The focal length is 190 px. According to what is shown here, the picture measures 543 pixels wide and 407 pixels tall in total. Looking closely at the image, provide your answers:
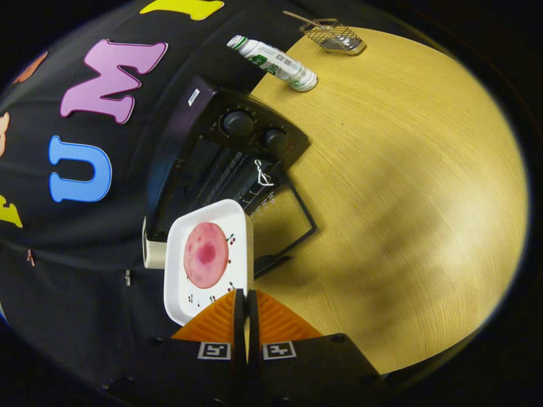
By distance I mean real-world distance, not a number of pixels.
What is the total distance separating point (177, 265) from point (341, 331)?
0.268 metres

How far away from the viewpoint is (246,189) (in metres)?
0.353

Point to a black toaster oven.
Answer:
(208, 151)

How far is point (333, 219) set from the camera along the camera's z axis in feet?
0.915

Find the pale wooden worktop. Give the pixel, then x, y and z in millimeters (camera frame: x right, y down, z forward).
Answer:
[398,187], at (165, -25, 211)

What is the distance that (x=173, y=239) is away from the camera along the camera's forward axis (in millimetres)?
218

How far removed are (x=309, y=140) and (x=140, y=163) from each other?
1.969 feet

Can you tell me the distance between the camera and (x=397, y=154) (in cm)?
21.4

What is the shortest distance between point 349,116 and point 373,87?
3.34 inches

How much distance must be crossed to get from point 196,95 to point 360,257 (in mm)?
341

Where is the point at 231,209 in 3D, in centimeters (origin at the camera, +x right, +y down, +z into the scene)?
(-3.6, 0.6, 17.6)

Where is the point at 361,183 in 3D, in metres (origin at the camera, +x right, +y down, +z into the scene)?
(0.127, -0.034, 0.252)

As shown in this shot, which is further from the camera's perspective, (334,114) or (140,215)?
(140,215)

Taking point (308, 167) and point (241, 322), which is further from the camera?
point (308, 167)

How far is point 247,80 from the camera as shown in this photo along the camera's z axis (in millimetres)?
544

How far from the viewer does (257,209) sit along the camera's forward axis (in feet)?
1.304

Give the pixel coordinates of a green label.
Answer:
[273, 63]

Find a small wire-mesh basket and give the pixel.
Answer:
[336,36]

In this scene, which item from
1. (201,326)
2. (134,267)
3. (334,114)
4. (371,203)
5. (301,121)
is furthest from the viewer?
(134,267)

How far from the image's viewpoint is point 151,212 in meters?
0.309

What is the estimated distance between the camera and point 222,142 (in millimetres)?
241
